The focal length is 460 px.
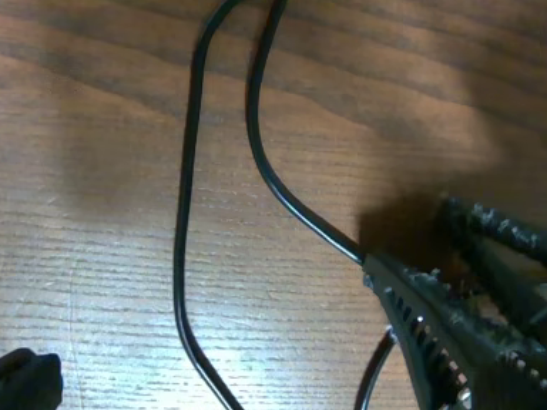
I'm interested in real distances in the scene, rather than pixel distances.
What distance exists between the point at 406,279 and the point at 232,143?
8.3cm

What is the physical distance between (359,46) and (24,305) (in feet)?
0.54

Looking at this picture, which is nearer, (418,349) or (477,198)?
(418,349)

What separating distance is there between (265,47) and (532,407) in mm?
146

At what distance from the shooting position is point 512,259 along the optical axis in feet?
0.64

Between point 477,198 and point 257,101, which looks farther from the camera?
point 477,198

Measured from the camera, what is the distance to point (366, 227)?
0.649ft

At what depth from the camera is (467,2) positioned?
19.4 centimetres

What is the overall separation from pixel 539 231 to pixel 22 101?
0.20 meters

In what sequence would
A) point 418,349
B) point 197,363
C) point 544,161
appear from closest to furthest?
point 418,349 → point 197,363 → point 544,161

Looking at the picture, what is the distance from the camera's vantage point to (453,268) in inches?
8.21

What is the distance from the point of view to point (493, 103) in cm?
20.3

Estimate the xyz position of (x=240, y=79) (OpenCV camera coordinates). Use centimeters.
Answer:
(-1.3, -4.9, 17.9)

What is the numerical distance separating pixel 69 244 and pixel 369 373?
14.0cm

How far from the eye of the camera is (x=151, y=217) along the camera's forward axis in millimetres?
179

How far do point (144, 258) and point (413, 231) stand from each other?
0.376ft

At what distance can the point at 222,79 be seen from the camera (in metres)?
0.18

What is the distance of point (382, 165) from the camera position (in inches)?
7.71

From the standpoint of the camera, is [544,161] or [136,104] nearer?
[136,104]

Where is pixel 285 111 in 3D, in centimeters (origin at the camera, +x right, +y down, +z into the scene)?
(0.5, -3.7, 18.5)

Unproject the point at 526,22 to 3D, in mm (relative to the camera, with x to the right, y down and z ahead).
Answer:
(109, -79, 201)

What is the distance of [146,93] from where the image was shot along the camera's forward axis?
17.3 cm

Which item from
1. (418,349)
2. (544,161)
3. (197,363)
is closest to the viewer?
(418,349)
